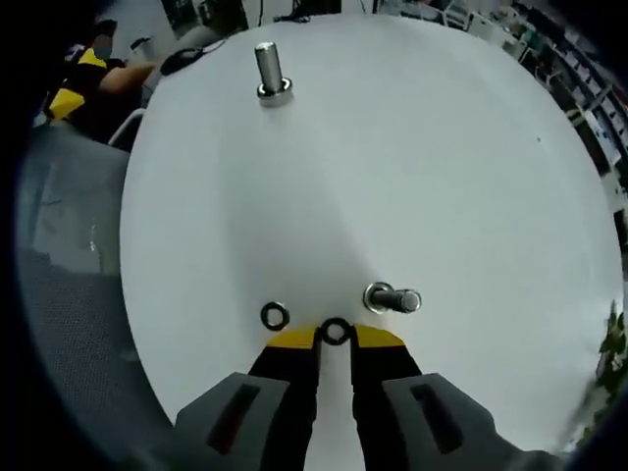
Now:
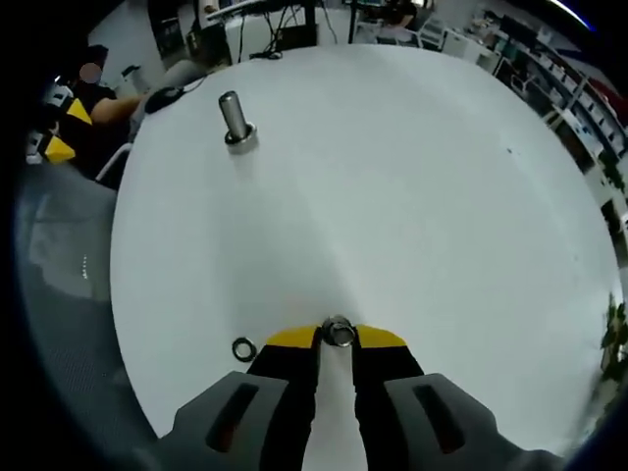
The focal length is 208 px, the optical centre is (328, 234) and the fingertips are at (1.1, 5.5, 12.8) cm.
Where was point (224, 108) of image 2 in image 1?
[260, 58]
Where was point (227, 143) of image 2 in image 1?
[259, 96]
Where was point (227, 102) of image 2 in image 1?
[264, 52]
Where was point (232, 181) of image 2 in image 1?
[260, 137]
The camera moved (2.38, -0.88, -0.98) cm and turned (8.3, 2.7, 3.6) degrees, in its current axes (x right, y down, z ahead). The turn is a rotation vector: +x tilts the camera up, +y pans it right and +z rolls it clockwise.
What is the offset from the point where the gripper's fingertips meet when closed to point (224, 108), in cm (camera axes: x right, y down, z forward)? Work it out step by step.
Match in image 1: (260, 58)
Lens distortion: too large to triangulate
Depth ≈ 14.7 cm
Right of the camera ≈ -9.5 cm
Down from the camera ≈ -11.5 cm
Offset = (right, down, depth) − fingertips = (-9.5, -11.5, 14.7) − (1.1, 5.5, 12.8) = (-10.6, -17.0, 1.9) cm
Between the fingers? no
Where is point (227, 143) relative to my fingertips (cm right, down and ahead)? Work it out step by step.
Match in image 1: (259, 96)
Lens distortion: too large to triangulate
Depth ≈ 18.2 cm
Right of the camera ≈ -10.5 cm
Down from the camera ≈ -9.4 cm
Offset = (right, down, depth) − fingertips = (-10.5, -9.4, 18.2) − (1.1, 5.5, 12.8) = (-11.6, -14.9, 5.4) cm
Between the fingers? no
